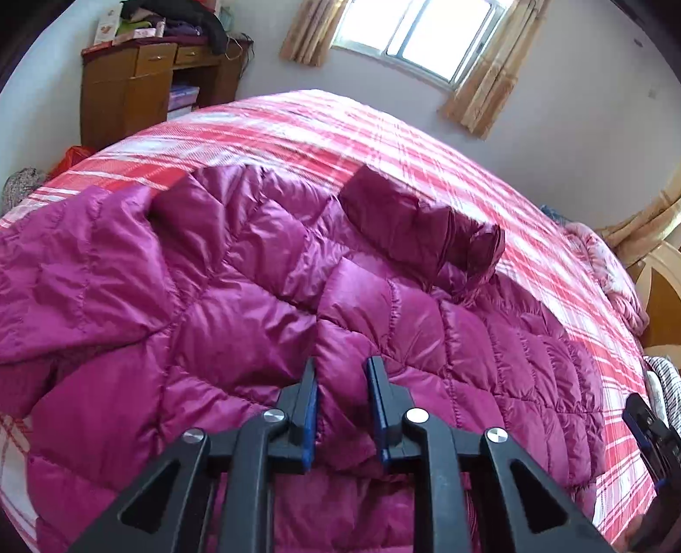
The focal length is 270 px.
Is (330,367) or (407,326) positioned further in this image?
(407,326)

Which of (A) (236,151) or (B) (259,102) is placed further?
(B) (259,102)

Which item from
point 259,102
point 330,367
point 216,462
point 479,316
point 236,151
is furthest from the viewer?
point 259,102

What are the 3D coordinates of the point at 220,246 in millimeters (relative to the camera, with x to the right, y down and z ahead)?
(-72, -19, 149)

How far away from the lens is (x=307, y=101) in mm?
616

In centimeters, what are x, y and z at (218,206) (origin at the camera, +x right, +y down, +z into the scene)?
(-8.0, -4.7, 15.9)

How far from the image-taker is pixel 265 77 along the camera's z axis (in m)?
1.498

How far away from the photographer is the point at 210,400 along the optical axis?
0.100 m

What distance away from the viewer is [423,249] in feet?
0.759

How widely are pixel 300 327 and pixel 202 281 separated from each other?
0.061 m

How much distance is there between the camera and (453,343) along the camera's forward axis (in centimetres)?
15.9

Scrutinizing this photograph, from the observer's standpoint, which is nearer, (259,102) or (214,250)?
(214,250)

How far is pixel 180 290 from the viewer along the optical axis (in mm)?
121

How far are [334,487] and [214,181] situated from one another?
0.662 ft

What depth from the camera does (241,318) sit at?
13.2cm

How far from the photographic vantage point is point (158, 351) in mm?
98

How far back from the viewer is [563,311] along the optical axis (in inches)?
12.21

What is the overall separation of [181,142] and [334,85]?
5.689 ft

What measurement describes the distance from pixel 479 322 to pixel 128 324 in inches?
9.10

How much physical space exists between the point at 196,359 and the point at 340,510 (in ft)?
0.314

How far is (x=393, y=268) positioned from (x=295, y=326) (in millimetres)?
113

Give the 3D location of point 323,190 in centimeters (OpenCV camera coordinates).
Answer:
(-1.7, -8.5, 25.2)

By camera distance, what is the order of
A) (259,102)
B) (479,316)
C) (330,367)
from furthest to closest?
(259,102) > (479,316) > (330,367)
